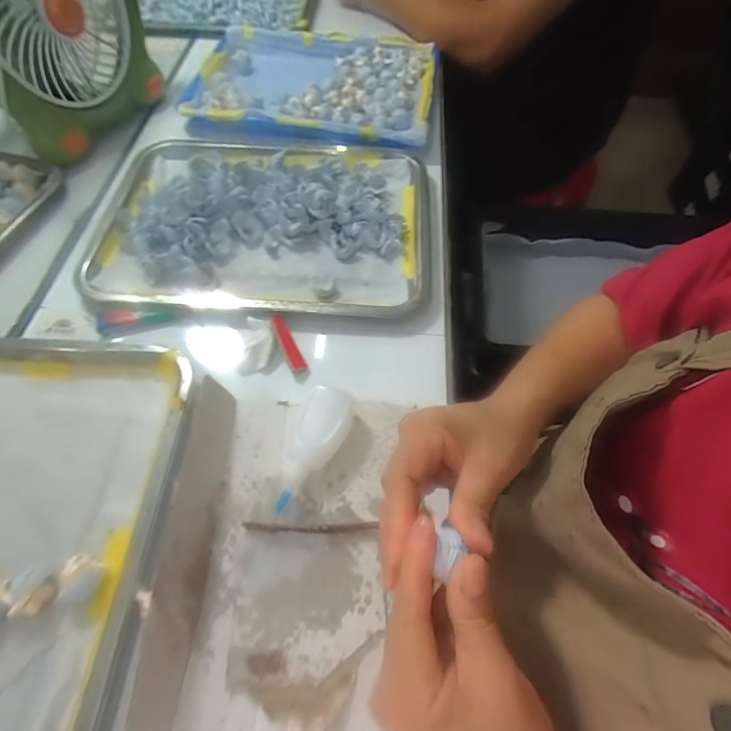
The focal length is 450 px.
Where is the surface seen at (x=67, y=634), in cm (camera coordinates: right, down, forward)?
(-18.9, 17.1, 28.8)

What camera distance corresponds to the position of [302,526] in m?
0.326

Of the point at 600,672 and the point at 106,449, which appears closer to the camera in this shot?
the point at 600,672

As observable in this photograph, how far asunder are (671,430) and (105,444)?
0.390 m

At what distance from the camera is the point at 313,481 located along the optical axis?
0.352m

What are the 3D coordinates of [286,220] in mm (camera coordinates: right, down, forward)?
(-85, -155, 485)

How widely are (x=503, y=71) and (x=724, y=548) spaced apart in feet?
2.684

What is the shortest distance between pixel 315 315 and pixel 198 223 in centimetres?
16.5

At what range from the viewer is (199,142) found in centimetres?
56.0

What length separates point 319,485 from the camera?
352mm

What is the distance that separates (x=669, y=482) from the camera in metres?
0.229

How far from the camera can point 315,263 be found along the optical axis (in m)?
0.479

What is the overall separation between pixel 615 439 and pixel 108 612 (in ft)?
1.091

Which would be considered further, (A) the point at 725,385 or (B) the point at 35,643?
(B) the point at 35,643

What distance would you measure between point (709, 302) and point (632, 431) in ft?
0.278

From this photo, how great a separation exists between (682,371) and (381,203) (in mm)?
355

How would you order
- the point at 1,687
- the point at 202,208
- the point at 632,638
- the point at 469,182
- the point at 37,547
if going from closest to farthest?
the point at 632,638, the point at 1,687, the point at 37,547, the point at 202,208, the point at 469,182

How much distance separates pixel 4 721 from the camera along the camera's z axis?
270 mm

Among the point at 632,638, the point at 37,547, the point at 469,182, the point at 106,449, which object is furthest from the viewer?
the point at 469,182

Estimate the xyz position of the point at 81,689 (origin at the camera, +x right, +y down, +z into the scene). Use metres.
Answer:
(-0.171, 0.195, 0.273)

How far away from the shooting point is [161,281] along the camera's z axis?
18.02 inches

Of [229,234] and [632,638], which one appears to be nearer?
[632,638]

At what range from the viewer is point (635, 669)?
19.5 cm
